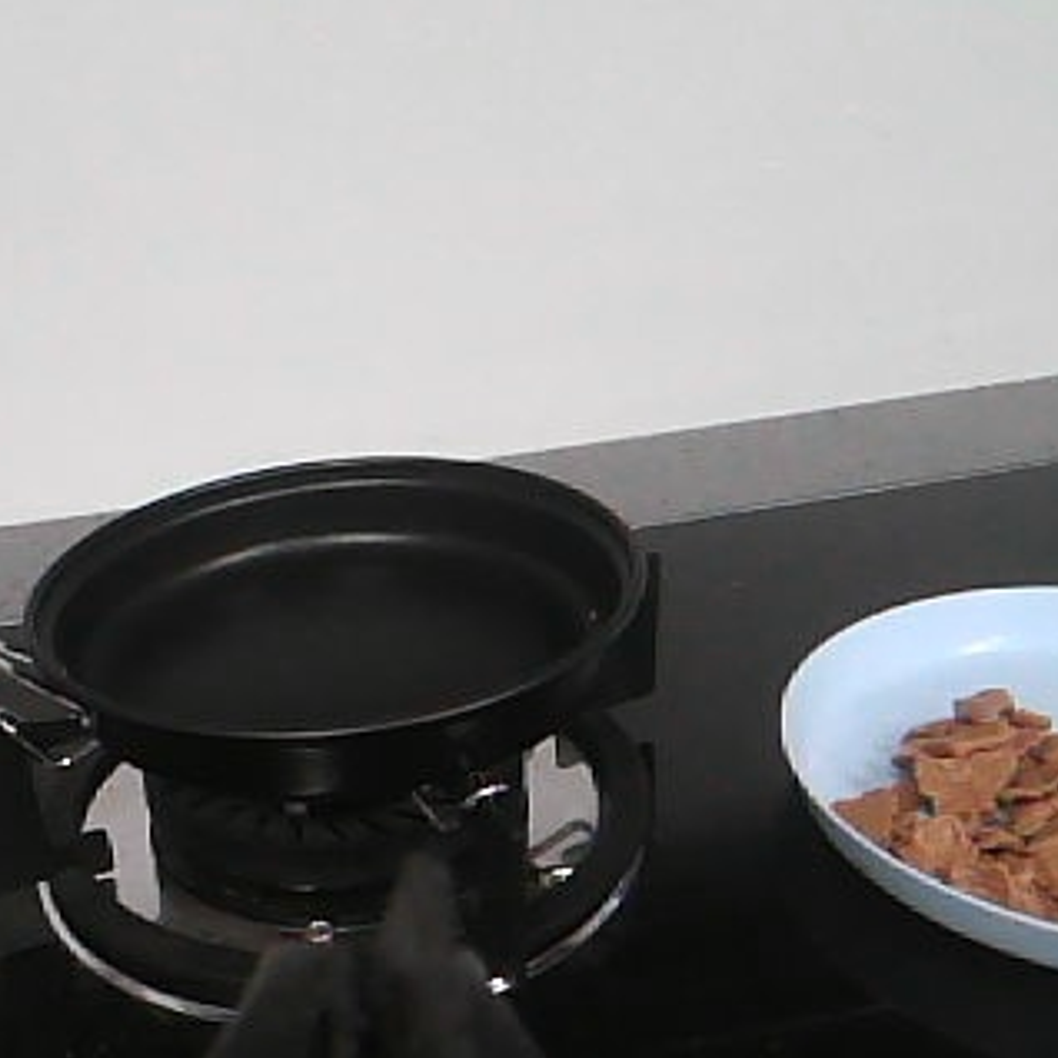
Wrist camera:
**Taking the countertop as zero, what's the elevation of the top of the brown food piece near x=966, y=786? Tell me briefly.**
It reaches 27 millimetres.

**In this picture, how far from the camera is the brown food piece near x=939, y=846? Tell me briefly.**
Around 427 millimetres.

